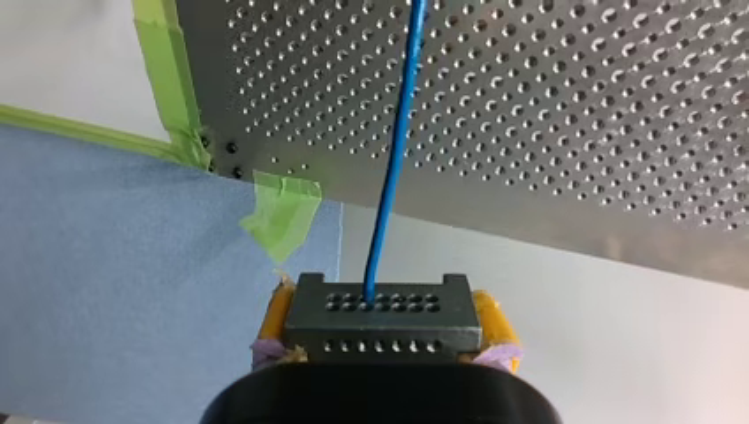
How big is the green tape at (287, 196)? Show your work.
Actual size ≈ 8.1 cm
Edges: (269, 254), (289, 177)
Size in pixels = sqrt((289 - 269)^2 + (254 - 177)^2) = 80 px
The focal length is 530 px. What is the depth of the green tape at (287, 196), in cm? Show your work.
Depth = focal length * actual size / size in pixels = 530 * 8.1 / 80 = 53.7 cm
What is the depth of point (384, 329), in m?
0.11
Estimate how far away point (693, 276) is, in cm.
47.7
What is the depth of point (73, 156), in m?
0.62
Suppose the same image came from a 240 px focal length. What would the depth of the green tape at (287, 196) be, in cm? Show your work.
Depth = focal length * actual size / size in pixels = 240 * 8.1 / 80 = 24.3 cm
